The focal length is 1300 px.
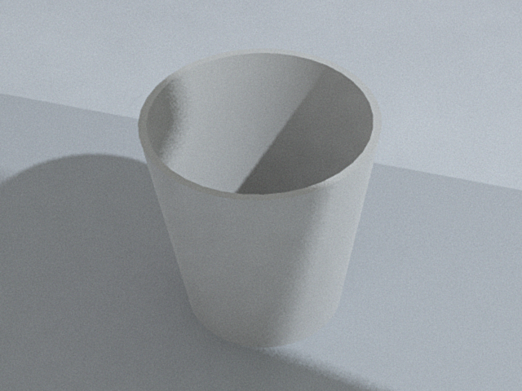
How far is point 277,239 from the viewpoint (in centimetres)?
44.9

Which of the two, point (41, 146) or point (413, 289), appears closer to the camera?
point (413, 289)

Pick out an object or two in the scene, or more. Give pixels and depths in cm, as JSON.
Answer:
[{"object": "cup", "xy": [261, 147], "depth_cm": 51.8}]

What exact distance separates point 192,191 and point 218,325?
0.259 ft

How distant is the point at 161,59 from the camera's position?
644 mm

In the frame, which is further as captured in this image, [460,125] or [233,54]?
[460,125]

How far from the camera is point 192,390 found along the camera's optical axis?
0.486m

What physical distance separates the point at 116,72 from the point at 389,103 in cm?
13.5

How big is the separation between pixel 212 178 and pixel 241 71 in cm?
4.7

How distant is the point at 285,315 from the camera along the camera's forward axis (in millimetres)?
486

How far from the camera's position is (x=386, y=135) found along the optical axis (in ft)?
1.955

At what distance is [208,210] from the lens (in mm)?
443

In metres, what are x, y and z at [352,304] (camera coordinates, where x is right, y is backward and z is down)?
(0.036, -0.517, 0.043)

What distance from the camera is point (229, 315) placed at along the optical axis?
1.604ft

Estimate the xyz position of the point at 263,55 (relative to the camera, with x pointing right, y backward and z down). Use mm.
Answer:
(1, -496, -53)

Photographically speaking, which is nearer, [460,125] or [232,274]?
[232,274]

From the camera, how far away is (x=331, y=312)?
507 millimetres

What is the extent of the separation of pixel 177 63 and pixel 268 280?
0.203 m
